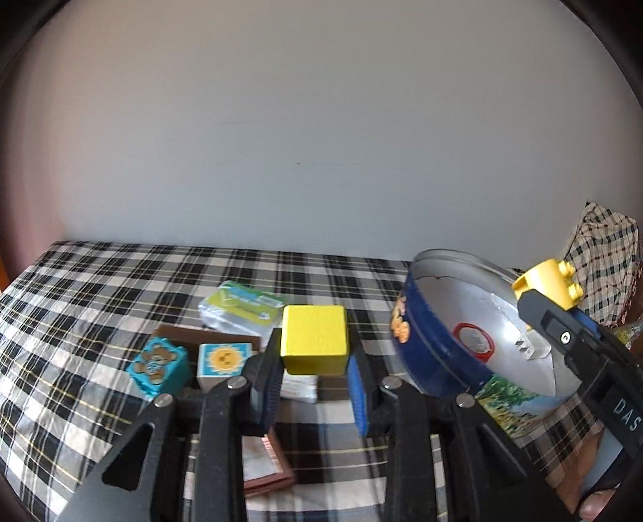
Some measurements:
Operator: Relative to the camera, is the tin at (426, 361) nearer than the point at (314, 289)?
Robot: yep
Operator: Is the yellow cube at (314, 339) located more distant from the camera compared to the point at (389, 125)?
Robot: nope
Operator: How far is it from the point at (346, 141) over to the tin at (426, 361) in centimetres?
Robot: 29.6 centimetres
